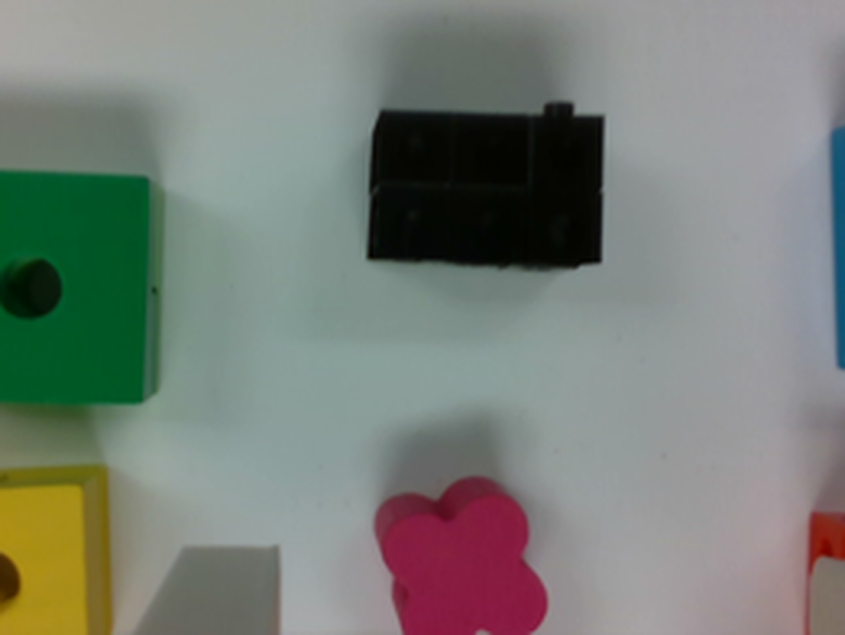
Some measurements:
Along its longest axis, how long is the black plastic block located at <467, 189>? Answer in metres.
Approximately 0.06 m.
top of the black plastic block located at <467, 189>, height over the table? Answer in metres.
Approximately 0.04 m.
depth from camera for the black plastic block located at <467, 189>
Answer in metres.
Approximately 0.25 m.
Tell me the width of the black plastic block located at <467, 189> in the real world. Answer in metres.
Approximately 0.04 m.
